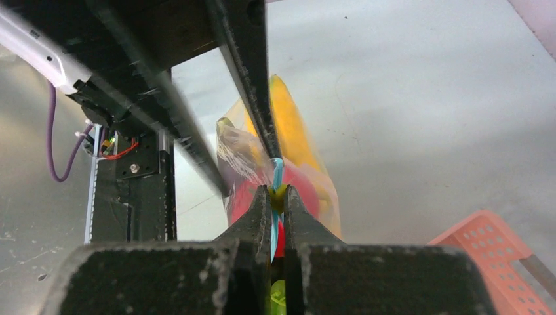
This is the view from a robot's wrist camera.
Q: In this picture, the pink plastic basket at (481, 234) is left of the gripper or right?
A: right
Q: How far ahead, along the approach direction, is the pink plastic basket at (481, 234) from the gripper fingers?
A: 6.8 centimeters
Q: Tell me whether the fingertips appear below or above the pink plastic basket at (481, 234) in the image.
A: above
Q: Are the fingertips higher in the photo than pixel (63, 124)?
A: no
